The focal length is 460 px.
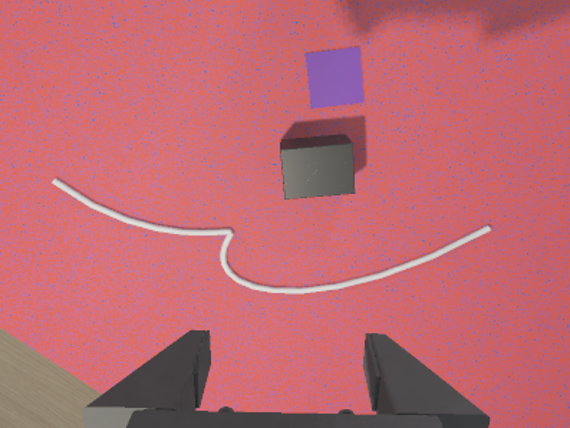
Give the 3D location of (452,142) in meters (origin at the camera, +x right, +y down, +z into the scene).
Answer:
(0.172, -0.072, 0.467)

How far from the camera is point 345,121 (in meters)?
0.460

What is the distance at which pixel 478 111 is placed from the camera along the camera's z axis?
45.6 centimetres

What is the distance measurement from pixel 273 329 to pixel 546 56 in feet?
1.320

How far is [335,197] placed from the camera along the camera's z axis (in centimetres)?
48.5

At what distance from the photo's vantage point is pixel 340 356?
0.548 meters

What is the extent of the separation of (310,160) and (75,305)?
0.320 m

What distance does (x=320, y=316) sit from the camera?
1.742 feet

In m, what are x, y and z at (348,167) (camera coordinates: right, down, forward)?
(0.058, -0.043, 0.419)

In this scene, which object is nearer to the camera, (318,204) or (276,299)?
(318,204)

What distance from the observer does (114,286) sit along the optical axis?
51.8cm

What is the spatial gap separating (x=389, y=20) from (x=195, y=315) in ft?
1.223

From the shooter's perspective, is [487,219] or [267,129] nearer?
[267,129]

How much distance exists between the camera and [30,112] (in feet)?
1.499

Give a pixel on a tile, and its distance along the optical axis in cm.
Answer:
(335, 78), 44.4 cm

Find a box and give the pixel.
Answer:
[318,167]

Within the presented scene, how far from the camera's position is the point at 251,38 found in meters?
0.434

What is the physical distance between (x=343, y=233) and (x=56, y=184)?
0.993ft
